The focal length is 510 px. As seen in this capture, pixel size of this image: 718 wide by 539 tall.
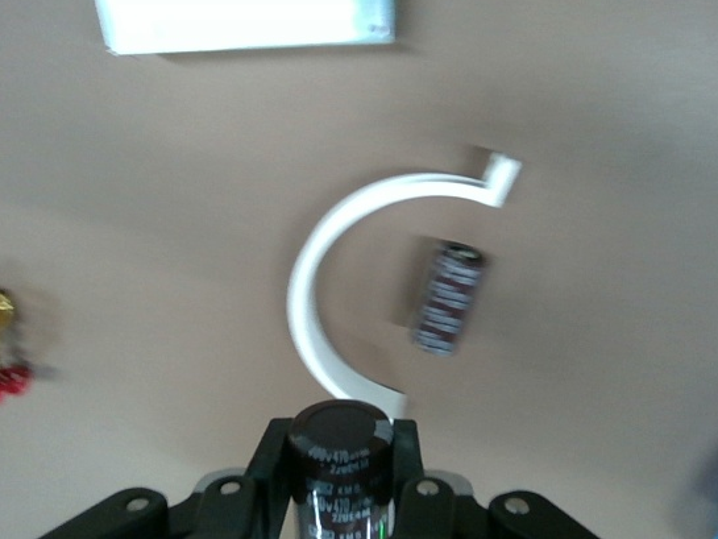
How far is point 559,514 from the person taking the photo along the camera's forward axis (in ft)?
0.348

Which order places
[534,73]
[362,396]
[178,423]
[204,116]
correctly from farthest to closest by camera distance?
[178,423] > [362,396] > [204,116] > [534,73]

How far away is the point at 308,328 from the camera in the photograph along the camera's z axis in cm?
31.6

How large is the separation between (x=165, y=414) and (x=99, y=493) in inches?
4.58

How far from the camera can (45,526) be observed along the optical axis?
17.74 inches

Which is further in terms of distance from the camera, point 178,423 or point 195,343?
point 178,423

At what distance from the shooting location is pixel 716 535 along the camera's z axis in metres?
0.379

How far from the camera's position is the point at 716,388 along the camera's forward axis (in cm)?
32.4

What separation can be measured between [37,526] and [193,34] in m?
0.449

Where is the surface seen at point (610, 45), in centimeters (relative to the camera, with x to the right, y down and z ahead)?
(12.5, -11.1, 24.8)

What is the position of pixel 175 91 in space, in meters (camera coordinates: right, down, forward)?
(-0.099, -0.097, 0.280)

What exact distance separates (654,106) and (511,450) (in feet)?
0.795

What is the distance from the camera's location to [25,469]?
16.59 inches

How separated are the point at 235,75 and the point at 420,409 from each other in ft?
0.796

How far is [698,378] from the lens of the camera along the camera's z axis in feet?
1.059

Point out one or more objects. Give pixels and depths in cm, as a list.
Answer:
- electrolytic capacitor [339,488]: 13.3 cm

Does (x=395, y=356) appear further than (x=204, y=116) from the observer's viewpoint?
Yes

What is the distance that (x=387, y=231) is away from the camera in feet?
0.990
